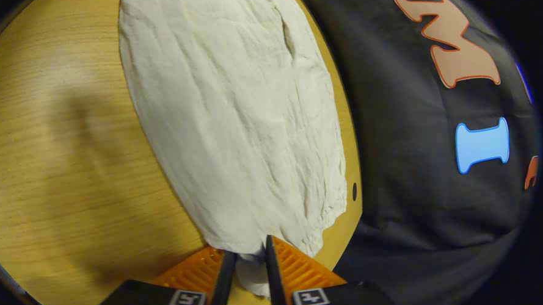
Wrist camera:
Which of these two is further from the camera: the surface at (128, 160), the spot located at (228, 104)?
the spot located at (228, 104)
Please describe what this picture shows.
A gripper with orange and black fingers is positioned at the edge of a crumpled white cloth on a wooden surface, beside black material bearing colourful letters.
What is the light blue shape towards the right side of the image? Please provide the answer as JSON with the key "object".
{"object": "letter I"}
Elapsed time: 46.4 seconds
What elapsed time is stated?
46.4 seconds
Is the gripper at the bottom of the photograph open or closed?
The gripper is slightly open, with a gap between its fingers.
